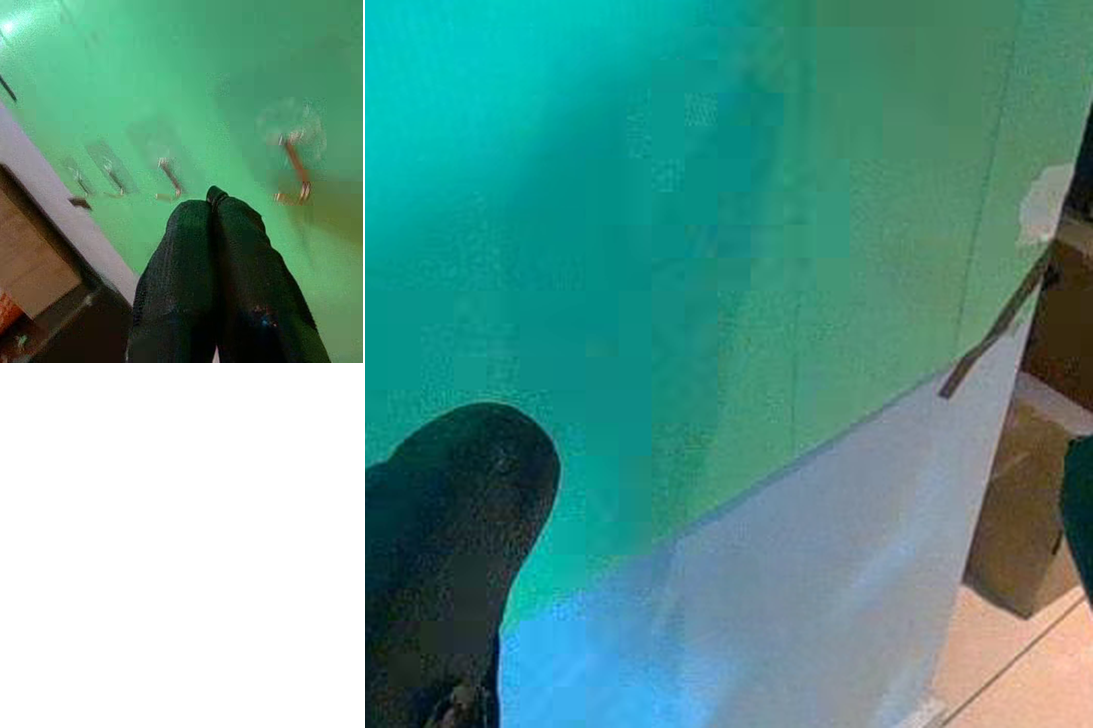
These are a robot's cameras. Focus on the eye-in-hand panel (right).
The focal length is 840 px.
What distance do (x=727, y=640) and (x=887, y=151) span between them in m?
0.29

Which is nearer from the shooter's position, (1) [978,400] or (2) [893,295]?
(2) [893,295]

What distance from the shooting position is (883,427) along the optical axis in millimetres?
464

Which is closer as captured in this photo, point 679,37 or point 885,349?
point 679,37

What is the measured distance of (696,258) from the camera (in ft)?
0.98

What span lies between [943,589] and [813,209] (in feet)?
1.58

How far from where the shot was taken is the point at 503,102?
0.22 meters

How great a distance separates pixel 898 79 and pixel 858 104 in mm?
20

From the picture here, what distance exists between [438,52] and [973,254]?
291mm

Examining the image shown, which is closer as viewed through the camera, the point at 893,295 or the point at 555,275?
the point at 555,275

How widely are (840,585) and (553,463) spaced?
479 mm

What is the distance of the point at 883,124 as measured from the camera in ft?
1.06

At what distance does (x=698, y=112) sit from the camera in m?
0.27

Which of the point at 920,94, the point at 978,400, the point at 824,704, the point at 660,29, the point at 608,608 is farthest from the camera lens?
the point at 824,704

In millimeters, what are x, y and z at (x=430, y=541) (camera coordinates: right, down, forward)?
(-25, 15, 71)

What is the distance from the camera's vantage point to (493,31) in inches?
8.33

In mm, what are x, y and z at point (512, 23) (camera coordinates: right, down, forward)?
(-55, -86, 213)

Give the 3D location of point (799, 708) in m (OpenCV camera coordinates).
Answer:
(0.054, 0.267, 0.644)

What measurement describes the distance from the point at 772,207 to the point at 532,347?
0.10 m

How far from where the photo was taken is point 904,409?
0.47 metres

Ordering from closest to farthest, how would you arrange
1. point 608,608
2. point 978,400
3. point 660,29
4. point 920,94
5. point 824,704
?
point 660,29
point 920,94
point 608,608
point 978,400
point 824,704

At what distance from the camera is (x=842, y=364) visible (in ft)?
1.31

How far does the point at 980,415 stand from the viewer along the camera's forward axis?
21.46 inches
